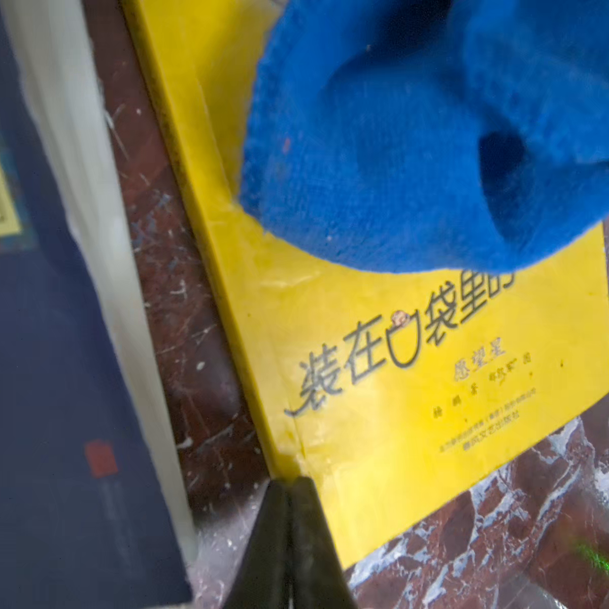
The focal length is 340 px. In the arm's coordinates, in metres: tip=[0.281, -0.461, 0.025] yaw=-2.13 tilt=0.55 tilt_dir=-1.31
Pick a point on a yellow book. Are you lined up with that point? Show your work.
Yellow book: at (409, 377)
Going straight down, the gripper lands at: (288, 491)
Error right in the image ≈ 0.041 m
Error up in the image ≈ 0.027 m
Image right, in the arm's axes = (cos(yaw), sin(yaw)) = (cos(-2.13), sin(-2.13)) = (-0.531, -0.848)
Image up, in the arm's axes = (-sin(yaw), cos(yaw)) = (0.848, -0.531)
Move = error right × image right + error up × image up = 0.041 × (-0.531, -0.848) + 0.027 × (0.848, -0.531) = (0.001, -0.049) m
Target = tip + move = (0.281, -0.461) + (0.001, -0.049) = (0.282, -0.510) m
Distance to move = √(0.001² + (-0.049)²) = 0.049 m
Lined up (within 0.02 m)? 0.049 ≥ 0.02, so no
